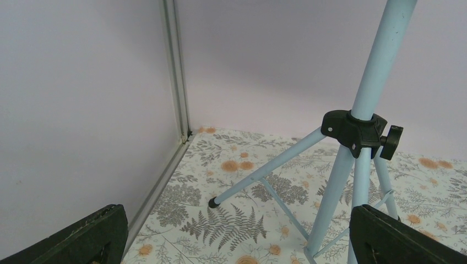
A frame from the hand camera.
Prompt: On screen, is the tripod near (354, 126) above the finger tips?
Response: yes

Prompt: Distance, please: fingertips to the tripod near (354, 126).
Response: roughly 17.4 cm

